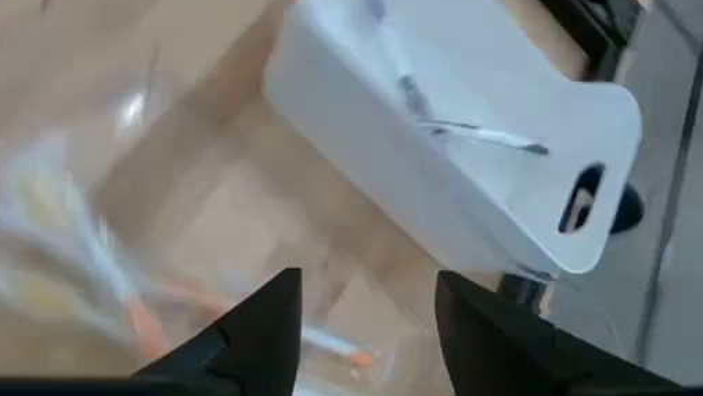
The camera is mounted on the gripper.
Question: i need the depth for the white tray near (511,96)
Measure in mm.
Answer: It's roughly 306 mm from the lens.

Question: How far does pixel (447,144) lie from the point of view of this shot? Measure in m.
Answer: Its depth is about 0.290 m.

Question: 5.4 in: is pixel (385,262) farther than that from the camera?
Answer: yes

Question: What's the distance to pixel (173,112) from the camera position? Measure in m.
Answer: Somewhere near 0.225 m.

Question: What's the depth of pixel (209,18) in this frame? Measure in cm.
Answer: Estimated at 24.8 cm.

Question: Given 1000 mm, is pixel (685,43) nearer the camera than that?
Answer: no

